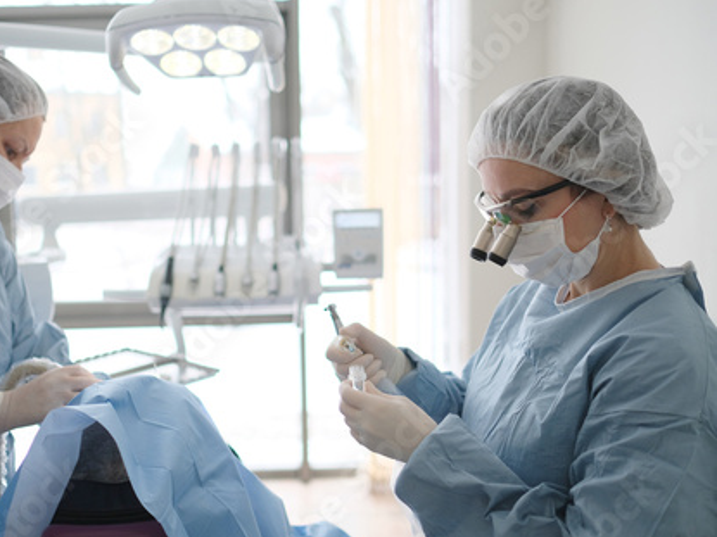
(1) How far do you reckon the white glove at pixel (x=37, y=398) is from the white face mask at pixel (x=553, y=252)? No need to be exact.
Solution: 0.8 m
(2) Of the white glove at pixel (x=37, y=398) and the dental instrument at pixel (x=277, y=211), which lies nearer to the camera?
Solution: The white glove
(3) Give me a length estimate for the dental instrument at pixel (x=277, y=211). No need to be exact.
Solution: 0.3 m
(4) Range to the white face mask at pixel (x=553, y=252)? No need to be exact.
Solution: 1.8 m
